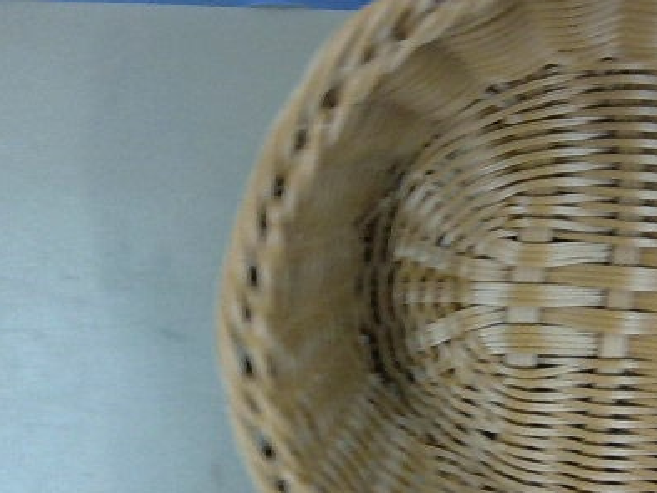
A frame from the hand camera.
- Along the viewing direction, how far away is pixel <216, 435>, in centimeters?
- 30 centimeters.
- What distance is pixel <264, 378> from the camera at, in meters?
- 0.22 meters.
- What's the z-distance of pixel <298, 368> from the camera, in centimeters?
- 24 centimeters.
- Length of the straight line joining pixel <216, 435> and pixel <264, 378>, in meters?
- 0.09 meters.
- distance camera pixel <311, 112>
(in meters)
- 0.21 meters.
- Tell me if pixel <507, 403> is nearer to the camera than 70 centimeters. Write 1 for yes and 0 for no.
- 1
